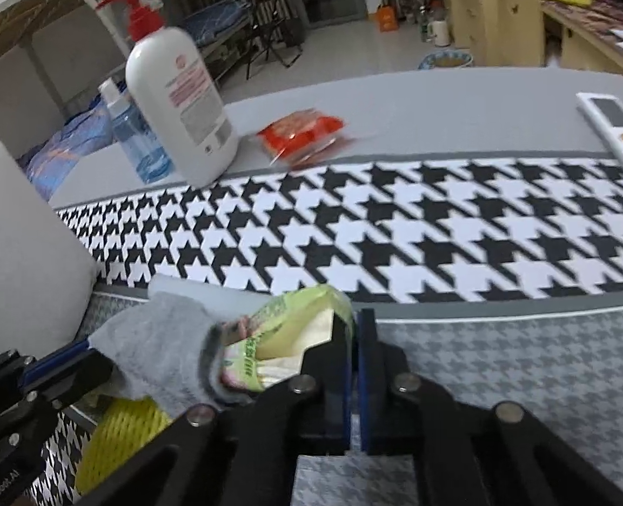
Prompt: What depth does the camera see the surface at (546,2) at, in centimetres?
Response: Approximately 44.5 centimetres.

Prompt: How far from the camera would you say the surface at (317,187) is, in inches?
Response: Approximately 9.6 inches.

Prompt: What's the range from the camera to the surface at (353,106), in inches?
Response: Approximately 12.0 inches.

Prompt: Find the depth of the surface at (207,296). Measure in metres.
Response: Approximately 0.201 metres.

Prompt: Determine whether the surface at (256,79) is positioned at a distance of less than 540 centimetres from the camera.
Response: Yes.

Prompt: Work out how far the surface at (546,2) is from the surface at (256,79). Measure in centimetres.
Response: Approximately 252.3 centimetres.

